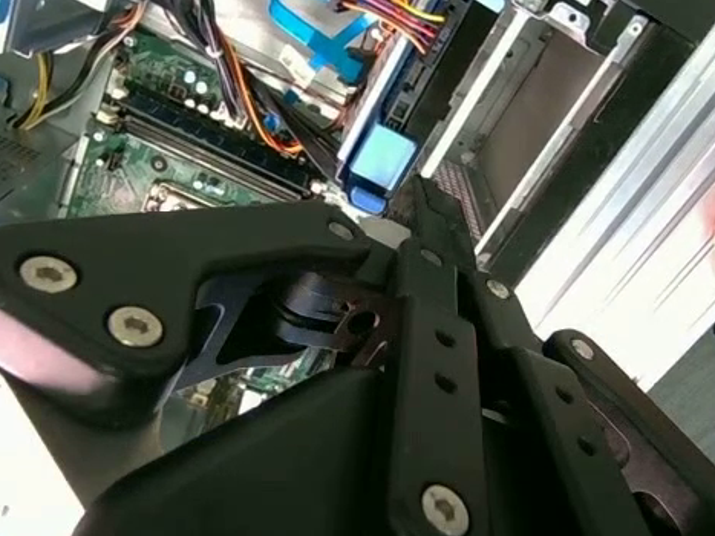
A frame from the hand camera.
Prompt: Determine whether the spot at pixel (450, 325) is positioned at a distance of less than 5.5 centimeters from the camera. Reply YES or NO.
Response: NO

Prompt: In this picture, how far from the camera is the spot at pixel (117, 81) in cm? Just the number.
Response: 40.0

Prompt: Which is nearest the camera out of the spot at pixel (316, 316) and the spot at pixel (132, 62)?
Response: spot at pixel (316, 316)

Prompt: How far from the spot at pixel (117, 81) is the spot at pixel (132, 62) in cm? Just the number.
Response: 1.7

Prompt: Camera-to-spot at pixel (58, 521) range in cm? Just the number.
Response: 6.9

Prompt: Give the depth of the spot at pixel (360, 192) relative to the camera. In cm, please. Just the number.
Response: 28.7

